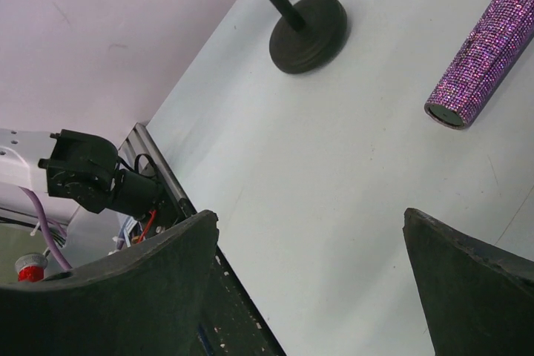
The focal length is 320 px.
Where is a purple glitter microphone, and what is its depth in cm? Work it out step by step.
Pixel: (512, 18)
Opposite edges: (467, 39), (508, 68)
Size in pixels = √((508 - 467)² + (68 - 39)²) = 50 px
True size ≈ 3.7 cm
Distance from the camera = focal length × true size / size in pixels = 320 × 3.7 / 50 = 23.7 cm
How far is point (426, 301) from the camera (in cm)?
12.2
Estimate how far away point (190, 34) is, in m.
0.71
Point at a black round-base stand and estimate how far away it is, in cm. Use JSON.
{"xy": [307, 40], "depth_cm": 39.6}
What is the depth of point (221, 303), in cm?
32.9
